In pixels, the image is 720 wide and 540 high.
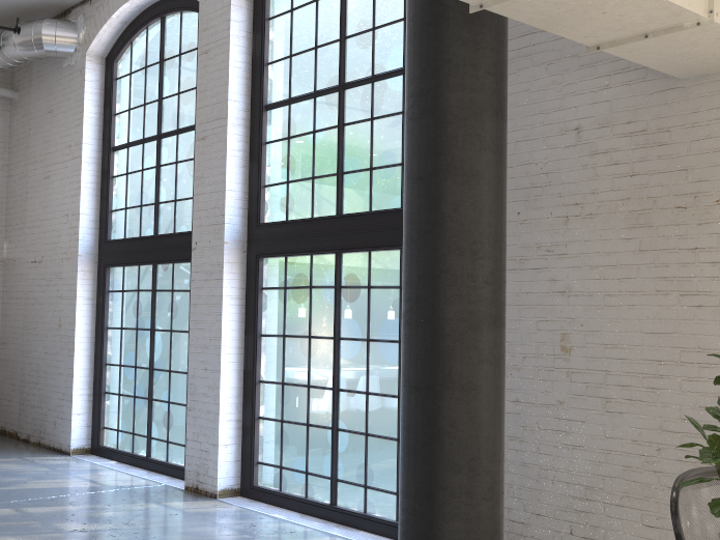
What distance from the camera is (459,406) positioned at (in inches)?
177

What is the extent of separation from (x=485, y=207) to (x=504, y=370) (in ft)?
2.69

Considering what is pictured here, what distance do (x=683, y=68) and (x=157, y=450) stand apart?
6.77 m

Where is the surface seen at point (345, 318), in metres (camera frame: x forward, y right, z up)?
(7.60, -0.12, -0.40)

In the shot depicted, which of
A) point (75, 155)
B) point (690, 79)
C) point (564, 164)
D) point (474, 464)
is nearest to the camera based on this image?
point (474, 464)

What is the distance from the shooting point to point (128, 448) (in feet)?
33.2

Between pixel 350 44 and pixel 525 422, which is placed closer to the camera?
pixel 525 422

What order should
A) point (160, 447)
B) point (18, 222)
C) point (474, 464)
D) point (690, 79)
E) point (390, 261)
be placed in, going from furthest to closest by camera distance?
point (18, 222), point (160, 447), point (390, 261), point (690, 79), point (474, 464)

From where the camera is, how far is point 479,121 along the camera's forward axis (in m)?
4.58

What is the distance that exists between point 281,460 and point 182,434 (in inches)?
64.9

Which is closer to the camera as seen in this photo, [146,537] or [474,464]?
[474,464]

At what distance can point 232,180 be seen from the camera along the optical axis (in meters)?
8.47

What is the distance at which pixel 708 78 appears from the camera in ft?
16.7

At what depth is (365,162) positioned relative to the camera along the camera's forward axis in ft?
24.7

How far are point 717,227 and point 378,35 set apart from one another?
346 centimetres

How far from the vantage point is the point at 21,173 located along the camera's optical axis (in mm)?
11995

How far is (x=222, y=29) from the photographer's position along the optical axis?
8601 mm

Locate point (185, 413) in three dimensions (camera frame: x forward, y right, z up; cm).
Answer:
(931, -178, -146)

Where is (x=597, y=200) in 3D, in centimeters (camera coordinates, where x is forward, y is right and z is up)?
(554, 140, 41)

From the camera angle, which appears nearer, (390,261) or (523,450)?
(523,450)

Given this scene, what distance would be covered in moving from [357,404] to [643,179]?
3.11m

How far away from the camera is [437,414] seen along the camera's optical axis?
4509mm

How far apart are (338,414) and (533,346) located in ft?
7.49
